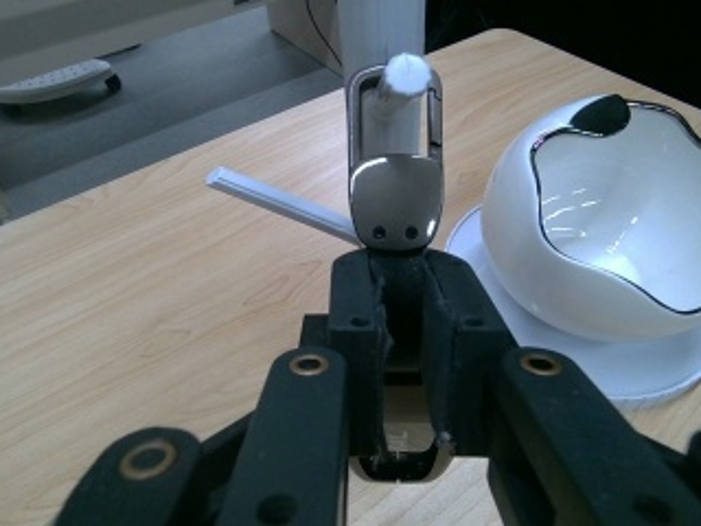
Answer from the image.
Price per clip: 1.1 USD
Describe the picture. A black gripper holds a shiny metal clip by a white peg above a light wooden table, with a glossy white rounded container on the right.
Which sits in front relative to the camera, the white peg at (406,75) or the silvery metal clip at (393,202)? the white peg
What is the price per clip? 1.1 USD
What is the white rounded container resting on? a round white base
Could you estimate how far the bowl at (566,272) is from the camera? approx. 8.5in
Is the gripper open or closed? The gripper is closed around a metal clip.
